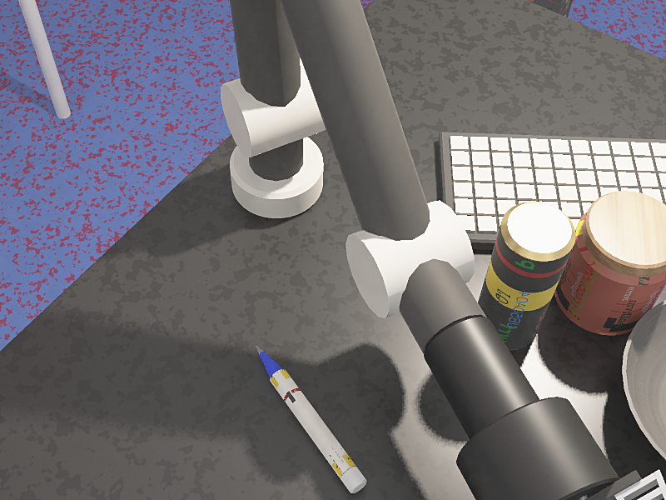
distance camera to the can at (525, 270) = 61.3 centimeters
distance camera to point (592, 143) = 82.0 centimeters
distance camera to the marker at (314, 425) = 65.0 centimeters
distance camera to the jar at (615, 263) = 64.3 centimeters
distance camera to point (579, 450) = 50.1 centimeters
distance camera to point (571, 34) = 93.5 centimeters
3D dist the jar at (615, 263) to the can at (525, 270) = 7.9 centimeters
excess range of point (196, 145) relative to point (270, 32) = 112.4 centimeters
